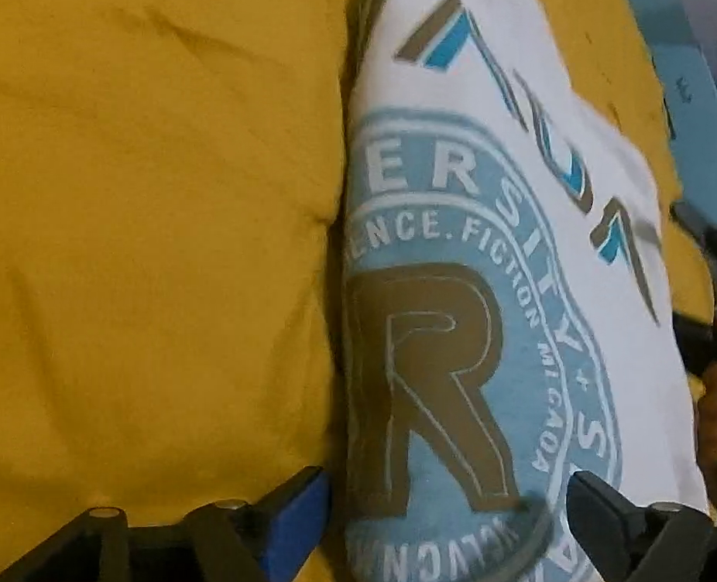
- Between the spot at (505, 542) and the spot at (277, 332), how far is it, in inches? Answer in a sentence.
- distance from the spot at (277, 332) to the spot at (505, 542) is roughly 3.4 inches
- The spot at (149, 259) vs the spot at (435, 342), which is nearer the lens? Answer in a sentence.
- Out of the spot at (149, 259) and the spot at (435, 342), closest to the camera is the spot at (149, 259).
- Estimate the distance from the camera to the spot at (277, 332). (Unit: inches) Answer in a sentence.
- In camera coordinates, the spot at (277, 332) has a depth of 6.4 inches.
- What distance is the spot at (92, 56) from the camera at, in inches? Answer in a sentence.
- The depth at the spot at (92, 56) is 5.4 inches.
